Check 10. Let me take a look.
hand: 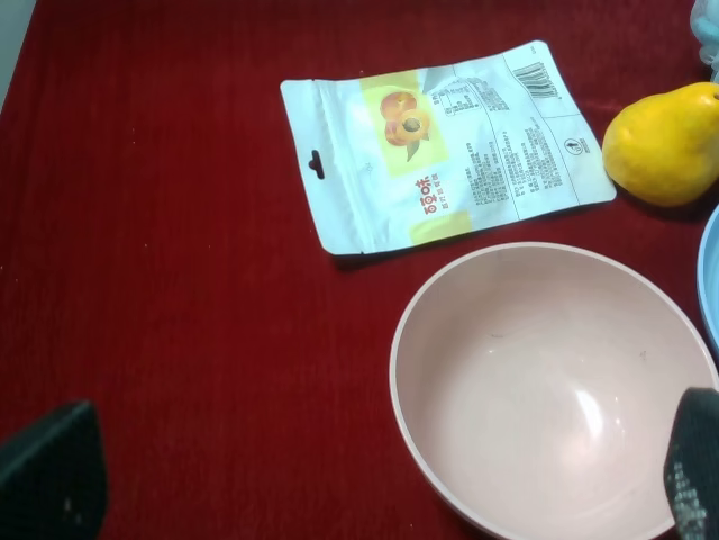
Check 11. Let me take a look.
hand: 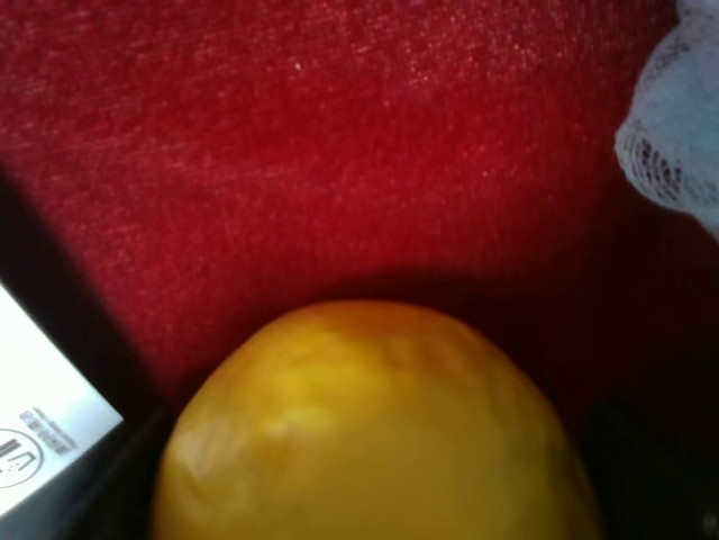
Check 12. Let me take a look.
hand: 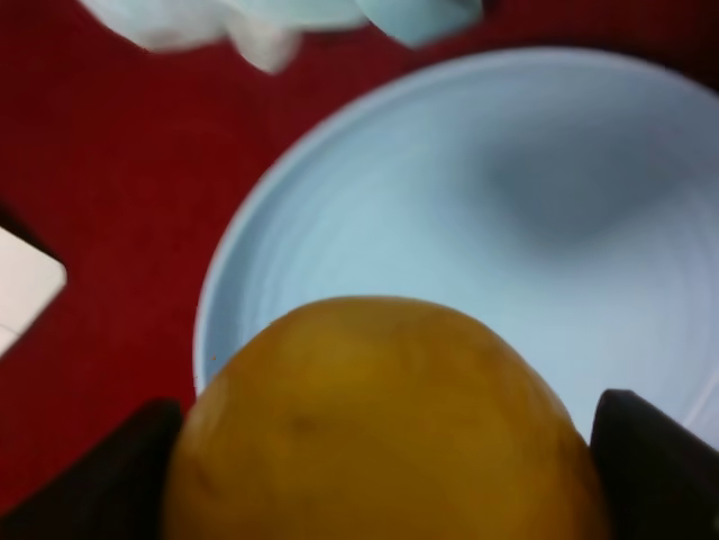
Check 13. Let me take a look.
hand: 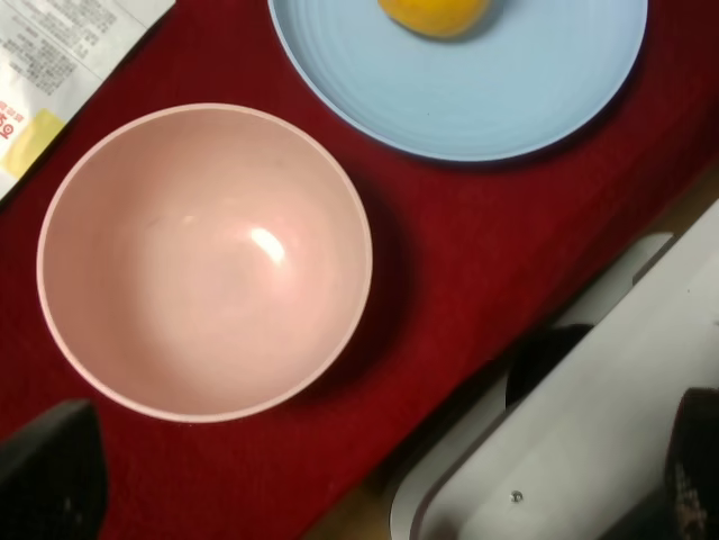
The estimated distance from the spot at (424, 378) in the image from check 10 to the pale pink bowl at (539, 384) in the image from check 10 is 73 millimeters.
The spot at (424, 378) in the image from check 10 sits 344 millimeters from the camera.
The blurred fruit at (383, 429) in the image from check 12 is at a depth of 89 millimeters.
